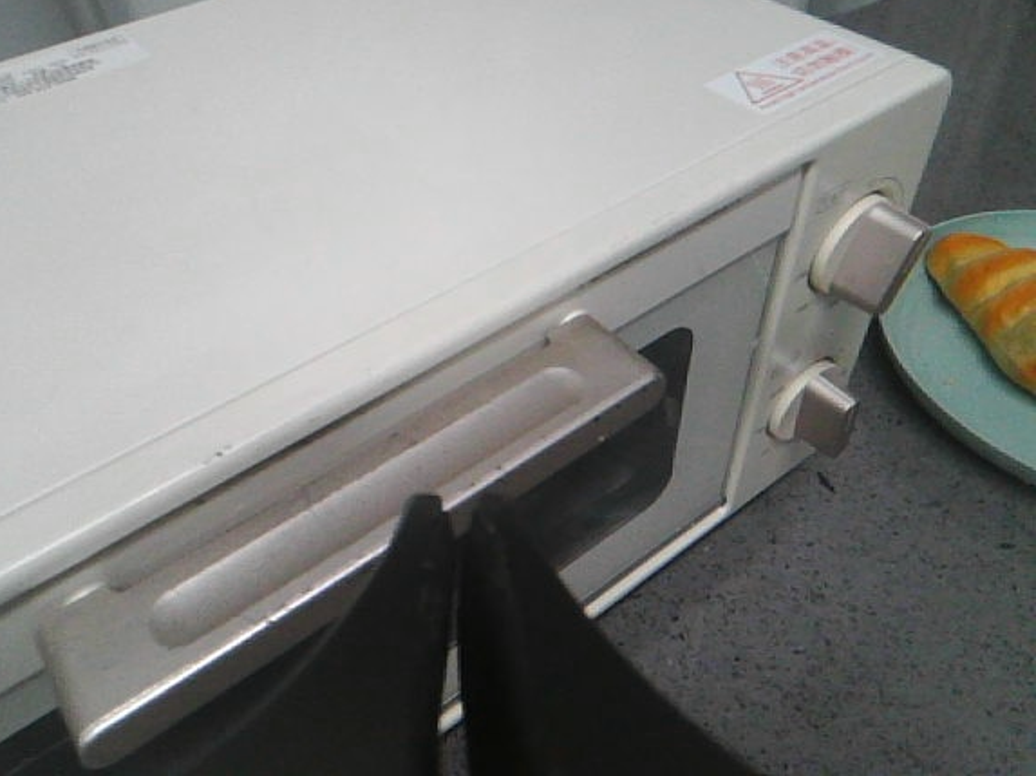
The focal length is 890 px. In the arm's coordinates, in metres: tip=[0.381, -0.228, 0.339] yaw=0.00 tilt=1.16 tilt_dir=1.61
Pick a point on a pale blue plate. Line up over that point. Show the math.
Pale blue plate: pixel (941, 359)
Spot straight below the gripper: (463, 649)
Gap right in the image ~ 0.226 m
Gap up in the image ~ 0.238 m
Image right, in the arm's axes = (cos(yaw), sin(yaw)) = (cos(0.00), sin(0.00)) = (1.000, 0.000)
Image up, in the arm's axes = (-sin(yaw), cos(yaw)) = (0.000, 1.000)
Move = gap right * image right + gap up * image up = 0.226 * (1.000, 0.000) + 0.238 * (0.000, 1.000) = (0.226, 0.238) m
New position = tip + move = (0.381, -0.228) + (0.226, 0.238) = (0.607, 0.010) m
Length of the move = sqrt(0.226**2 + 0.238**2) = 0.328 m
Lined up before the move (within 0.02 m)? 0.328 >= 0.02, so no
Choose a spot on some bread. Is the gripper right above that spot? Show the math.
Bread: pixel (986, 277)
Spot straight below the gripper: (463, 649)
Gap right in the image ~ 0.252 m
Gap up in the image ~ 0.270 m
Image right, in the arm's axes = (cos(yaw), sin(yaw)) = (cos(0.00), sin(0.00)) = (1.000, 0.000)
Image up, in the arm's axes = (-sin(yaw), cos(yaw)) = (0.000, 1.000)
Move = gap right * image right + gap up * image up = 0.252 * (1.000, 0.000) + 0.270 * (0.000, 1.000) = (0.252, 0.270) m
New position = tip + move = (0.381, -0.228) + (0.252, 0.270) = (0.633, 0.042) m
Length of the move = sqrt(0.252**2 + 0.270**2) = 0.369 m
Lined up (within 0.02 m)? 0.369 >= 0.02, so no
